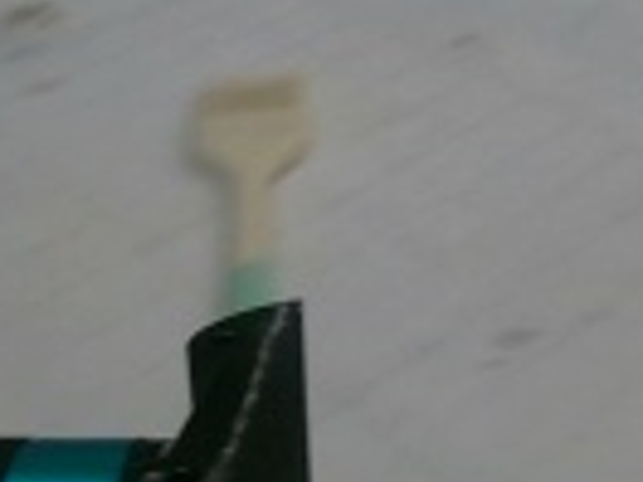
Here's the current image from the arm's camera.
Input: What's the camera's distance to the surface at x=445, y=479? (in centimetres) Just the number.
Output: 20.5
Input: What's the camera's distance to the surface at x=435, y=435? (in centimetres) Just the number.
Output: 21.5
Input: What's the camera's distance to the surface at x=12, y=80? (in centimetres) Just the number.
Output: 35.8
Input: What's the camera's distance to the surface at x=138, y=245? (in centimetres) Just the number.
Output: 27.8
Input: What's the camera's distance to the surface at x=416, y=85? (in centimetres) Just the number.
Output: 33.2
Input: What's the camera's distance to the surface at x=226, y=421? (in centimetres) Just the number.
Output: 8.2
